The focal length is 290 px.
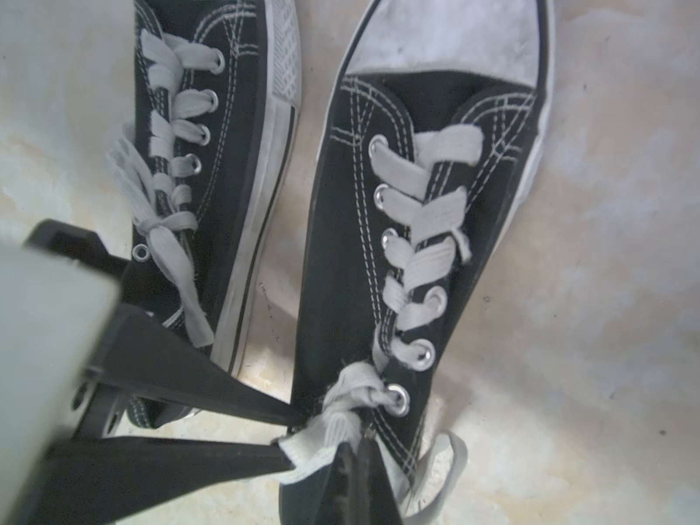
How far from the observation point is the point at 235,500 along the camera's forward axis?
18.5 centimetres

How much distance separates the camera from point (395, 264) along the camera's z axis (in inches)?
3.89

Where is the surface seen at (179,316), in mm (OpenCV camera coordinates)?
(-87, 26, 152)

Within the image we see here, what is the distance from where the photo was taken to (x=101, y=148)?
8.66 inches

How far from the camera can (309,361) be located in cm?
12.0

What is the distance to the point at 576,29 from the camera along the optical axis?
119 mm

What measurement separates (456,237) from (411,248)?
1.4cm

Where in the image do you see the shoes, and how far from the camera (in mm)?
[343,254], 115 mm

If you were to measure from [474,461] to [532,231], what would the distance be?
103mm

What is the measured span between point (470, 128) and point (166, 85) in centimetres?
14.6

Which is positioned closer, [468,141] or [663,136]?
[468,141]

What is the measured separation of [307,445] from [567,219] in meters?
0.13

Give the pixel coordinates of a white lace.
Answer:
(338,427)

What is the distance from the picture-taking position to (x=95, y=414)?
8.1cm

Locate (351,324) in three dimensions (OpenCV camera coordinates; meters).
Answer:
(0.001, 0.022, 0.111)

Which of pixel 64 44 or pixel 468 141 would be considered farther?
pixel 64 44

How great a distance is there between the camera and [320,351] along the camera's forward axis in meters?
0.12

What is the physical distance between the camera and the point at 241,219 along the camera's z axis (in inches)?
5.88
